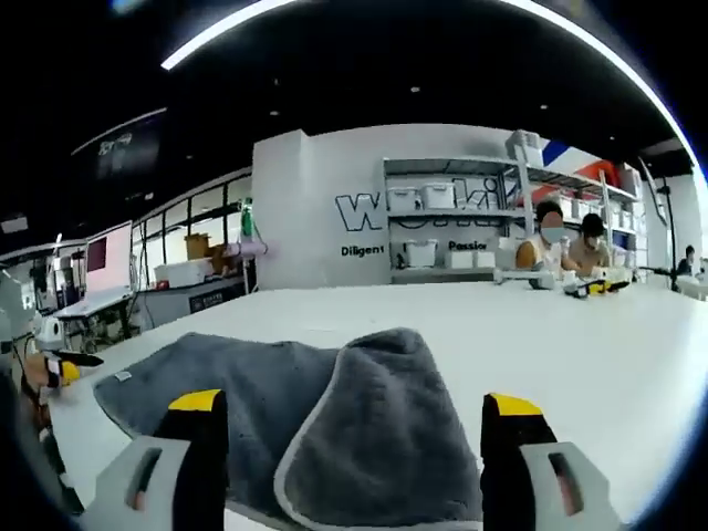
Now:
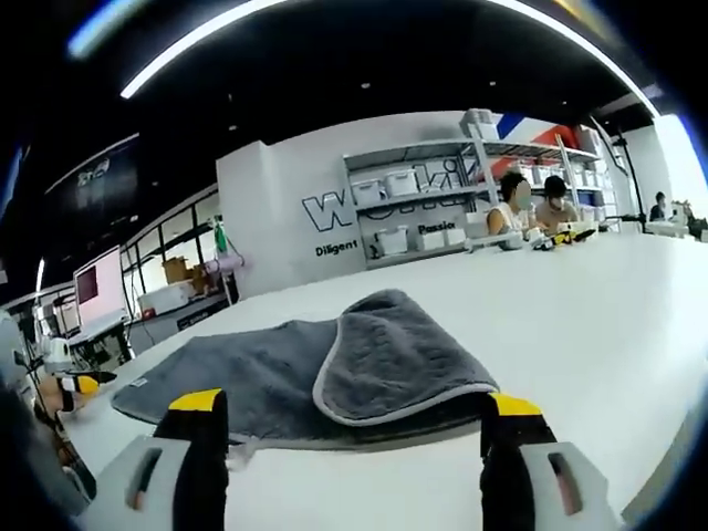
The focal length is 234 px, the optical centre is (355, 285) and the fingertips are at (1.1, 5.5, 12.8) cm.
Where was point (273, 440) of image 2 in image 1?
[231, 502]
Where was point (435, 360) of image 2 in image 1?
[429, 457]
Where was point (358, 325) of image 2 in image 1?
[357, 373]
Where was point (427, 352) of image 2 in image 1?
[424, 441]
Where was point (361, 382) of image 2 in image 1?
[334, 466]
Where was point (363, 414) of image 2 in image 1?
[322, 517]
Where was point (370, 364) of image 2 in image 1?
[352, 441]
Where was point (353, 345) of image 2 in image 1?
[342, 406]
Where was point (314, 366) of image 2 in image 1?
[294, 421]
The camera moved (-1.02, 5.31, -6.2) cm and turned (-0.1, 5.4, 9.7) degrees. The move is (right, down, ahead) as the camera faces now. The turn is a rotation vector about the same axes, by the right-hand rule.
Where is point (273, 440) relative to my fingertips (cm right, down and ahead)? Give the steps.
Same point in image 1: (231, 502)
Lens distortion: too large to triangulate
Estimated depth ≈ 15.2 cm
Right of the camera ≈ -6.7 cm
Down from the camera ≈ 12.6 cm
From the fingertips = (right, down, depth) - fingertips = (-6.7, 12.6, 15.2) - (1.1, 5.5, 12.8) = (-7.8, 7.1, 2.4) cm
Between the fingers? no
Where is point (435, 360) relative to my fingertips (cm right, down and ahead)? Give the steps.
Same point in image 1: (429, 457)
Lens distortion: too large to triangulate
Estimated depth ≈ 21.0 cm
Right of the camera ≈ 7.7 cm
Down from the camera ≈ 7.2 cm
From the fingertips = (right, down, depth) - fingertips = (7.7, 7.2, 21.0) - (1.1, 5.5, 12.8) = (6.6, 1.7, 8.2) cm
Between the fingers? no
